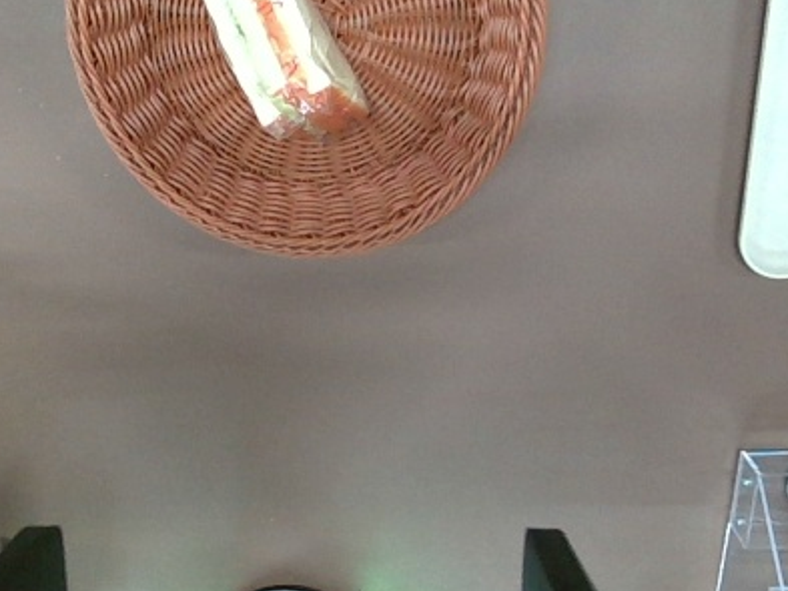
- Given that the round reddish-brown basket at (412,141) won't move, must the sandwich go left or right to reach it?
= right
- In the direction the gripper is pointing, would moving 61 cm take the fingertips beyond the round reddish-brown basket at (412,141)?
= yep
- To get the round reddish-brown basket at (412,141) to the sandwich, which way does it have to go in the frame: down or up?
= up
